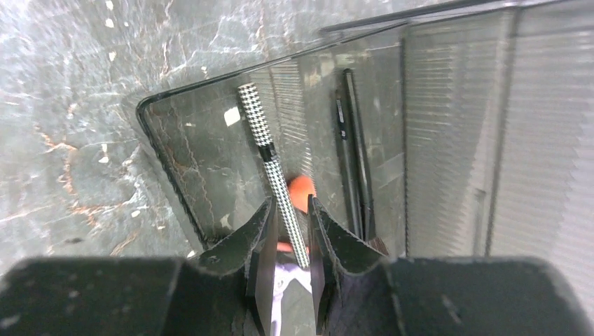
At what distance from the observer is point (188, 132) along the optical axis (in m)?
0.16

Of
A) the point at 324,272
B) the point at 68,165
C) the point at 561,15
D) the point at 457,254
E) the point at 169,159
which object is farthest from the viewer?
the point at 457,254

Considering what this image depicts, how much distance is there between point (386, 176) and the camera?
281mm

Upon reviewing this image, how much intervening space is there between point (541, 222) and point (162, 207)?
0.19 m

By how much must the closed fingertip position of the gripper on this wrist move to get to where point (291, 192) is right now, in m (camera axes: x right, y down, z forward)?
(-0.001, -0.001, 0.051)

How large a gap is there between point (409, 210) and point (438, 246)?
0.03 meters

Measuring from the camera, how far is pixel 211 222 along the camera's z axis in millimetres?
181

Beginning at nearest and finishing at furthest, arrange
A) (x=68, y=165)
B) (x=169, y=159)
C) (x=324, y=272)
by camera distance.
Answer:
1. (x=324, y=272)
2. (x=68, y=165)
3. (x=169, y=159)

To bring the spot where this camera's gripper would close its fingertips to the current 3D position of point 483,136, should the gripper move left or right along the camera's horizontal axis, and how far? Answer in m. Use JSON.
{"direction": "right", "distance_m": 0.093}

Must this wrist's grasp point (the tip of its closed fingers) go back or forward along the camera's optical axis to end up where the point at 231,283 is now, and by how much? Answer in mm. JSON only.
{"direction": "back", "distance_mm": 104}

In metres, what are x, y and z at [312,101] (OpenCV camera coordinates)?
(0.012, -0.047, 0.208)

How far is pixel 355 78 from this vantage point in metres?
0.23

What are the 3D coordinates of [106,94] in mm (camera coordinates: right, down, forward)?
(-85, -34, 136)

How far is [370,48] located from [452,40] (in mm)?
94

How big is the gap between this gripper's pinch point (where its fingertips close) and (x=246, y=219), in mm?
58

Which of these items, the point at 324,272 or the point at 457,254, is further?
the point at 457,254

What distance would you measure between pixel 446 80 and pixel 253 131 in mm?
105

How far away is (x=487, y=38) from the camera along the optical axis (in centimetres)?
13.0

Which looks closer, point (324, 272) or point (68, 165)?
point (324, 272)

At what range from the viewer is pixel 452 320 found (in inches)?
1.18

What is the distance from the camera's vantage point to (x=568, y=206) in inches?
5.05

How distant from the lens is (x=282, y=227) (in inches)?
8.37

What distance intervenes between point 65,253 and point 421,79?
19.5 centimetres

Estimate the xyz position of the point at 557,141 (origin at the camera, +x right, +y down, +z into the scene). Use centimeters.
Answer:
(10.8, -1.1, 12.4)

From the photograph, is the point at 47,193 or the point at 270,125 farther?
the point at 270,125

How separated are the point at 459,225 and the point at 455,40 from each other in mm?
99

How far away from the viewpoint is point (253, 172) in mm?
192
